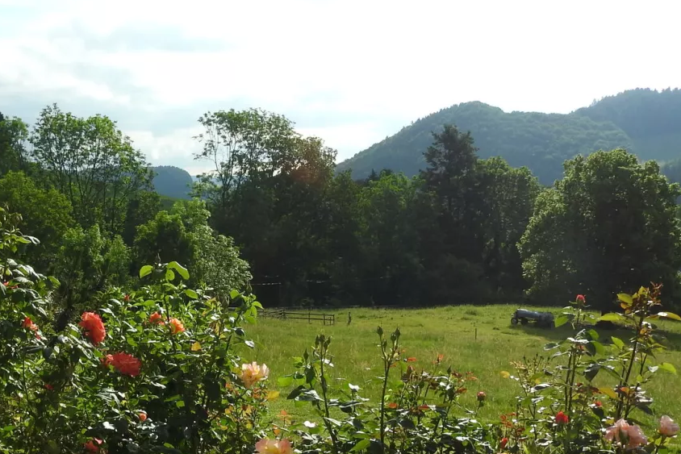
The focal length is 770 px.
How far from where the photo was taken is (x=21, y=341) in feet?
8.69

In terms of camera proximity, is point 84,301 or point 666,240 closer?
point 84,301

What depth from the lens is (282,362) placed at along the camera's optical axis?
43.8 feet

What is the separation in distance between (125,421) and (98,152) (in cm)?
3726

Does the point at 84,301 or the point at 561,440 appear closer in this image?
the point at 561,440

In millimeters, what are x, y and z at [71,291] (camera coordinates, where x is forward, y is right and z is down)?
(7207, -2599, 616)

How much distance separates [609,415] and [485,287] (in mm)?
42609

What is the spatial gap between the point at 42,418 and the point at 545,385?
191 centimetres

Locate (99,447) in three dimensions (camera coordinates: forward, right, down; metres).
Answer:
(2.68, -0.87, 0.80)

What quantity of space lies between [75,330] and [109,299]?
0.35 meters

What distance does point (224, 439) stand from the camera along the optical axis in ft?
9.39

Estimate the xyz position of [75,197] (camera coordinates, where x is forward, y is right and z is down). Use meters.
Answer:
(36.75, -12.92, -1.45)

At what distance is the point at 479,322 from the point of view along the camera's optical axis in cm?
2892

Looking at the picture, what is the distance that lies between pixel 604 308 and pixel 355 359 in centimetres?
2023

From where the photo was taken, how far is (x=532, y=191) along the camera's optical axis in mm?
49188

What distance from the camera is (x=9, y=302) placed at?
2750mm

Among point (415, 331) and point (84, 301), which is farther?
point (415, 331)

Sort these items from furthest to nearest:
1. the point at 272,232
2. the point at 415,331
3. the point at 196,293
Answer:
1. the point at 272,232
2. the point at 415,331
3. the point at 196,293

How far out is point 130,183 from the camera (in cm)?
3843

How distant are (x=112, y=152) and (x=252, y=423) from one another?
1454 inches

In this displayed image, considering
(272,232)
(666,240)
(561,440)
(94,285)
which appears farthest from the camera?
(272,232)

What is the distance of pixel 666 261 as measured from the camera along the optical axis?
3350 centimetres

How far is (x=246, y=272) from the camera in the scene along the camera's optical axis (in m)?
32.7
